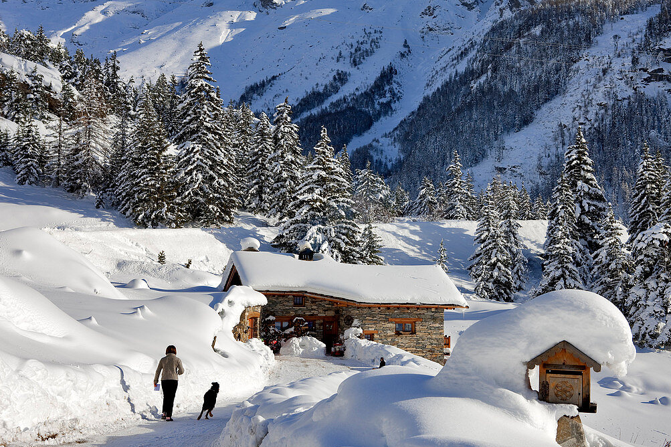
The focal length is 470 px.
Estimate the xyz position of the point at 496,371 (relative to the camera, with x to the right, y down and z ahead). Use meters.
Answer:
(1.93, 1.78, 5.58)

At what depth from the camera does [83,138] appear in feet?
144

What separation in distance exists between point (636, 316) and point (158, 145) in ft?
116

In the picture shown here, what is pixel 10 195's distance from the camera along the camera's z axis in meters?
39.9

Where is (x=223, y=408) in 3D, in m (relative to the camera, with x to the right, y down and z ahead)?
(-2.48, 4.09, 10.46)

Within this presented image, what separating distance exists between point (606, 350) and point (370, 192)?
196ft

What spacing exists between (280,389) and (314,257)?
20503 mm

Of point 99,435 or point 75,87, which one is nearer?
point 99,435

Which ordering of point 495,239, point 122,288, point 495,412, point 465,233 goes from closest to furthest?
point 495,412, point 122,288, point 495,239, point 465,233

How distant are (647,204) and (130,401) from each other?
31.1 meters

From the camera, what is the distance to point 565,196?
3732cm

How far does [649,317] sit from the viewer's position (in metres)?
24.8

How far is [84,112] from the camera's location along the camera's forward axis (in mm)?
44800

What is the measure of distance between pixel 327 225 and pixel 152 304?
21.5m

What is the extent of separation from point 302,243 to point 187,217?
49.9 ft

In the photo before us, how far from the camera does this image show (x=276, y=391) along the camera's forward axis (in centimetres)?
832

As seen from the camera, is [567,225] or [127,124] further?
[127,124]

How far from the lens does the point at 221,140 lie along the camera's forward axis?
139 ft

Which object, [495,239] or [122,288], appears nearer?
[122,288]

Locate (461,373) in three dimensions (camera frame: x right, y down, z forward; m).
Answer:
(1.54, 1.83, 5.72)

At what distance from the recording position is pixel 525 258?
51437 mm

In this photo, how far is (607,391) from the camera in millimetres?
21056

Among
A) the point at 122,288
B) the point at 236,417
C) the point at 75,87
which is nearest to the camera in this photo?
the point at 236,417
